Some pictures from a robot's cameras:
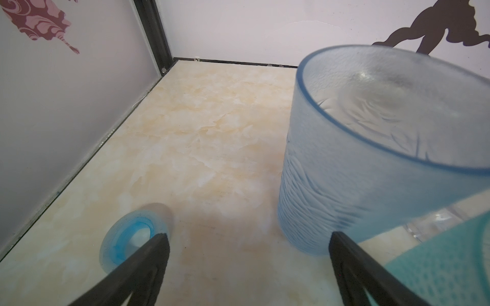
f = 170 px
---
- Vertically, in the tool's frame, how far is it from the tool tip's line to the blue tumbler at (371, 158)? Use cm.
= 6.1 up
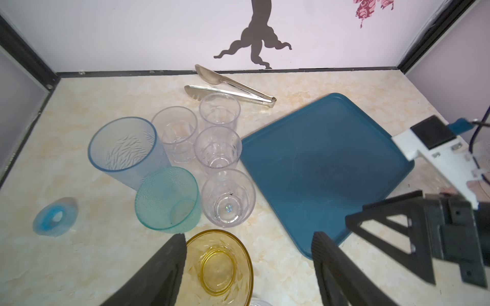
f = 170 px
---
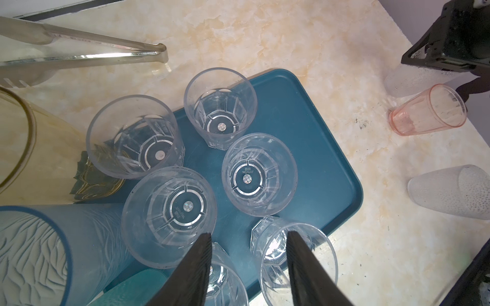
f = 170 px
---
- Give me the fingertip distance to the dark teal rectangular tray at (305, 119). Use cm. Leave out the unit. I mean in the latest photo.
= 26.0
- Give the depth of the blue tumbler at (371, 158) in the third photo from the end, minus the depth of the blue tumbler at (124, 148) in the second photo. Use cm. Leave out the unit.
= -22.5
